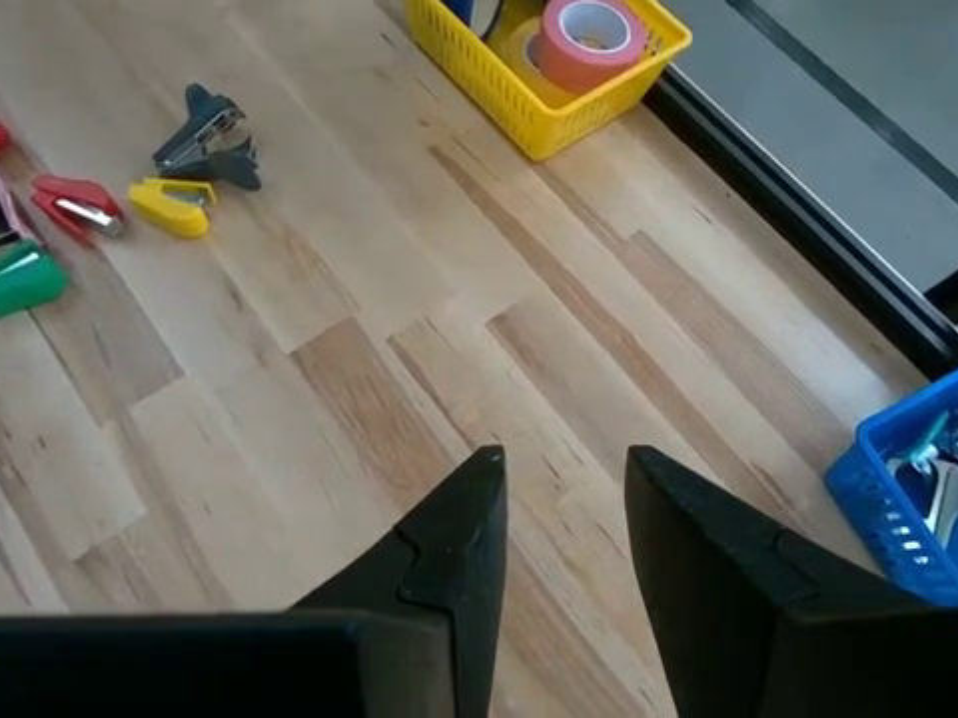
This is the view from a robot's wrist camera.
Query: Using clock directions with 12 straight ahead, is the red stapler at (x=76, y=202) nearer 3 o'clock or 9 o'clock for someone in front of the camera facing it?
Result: 3 o'clock
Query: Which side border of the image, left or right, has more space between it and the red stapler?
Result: right
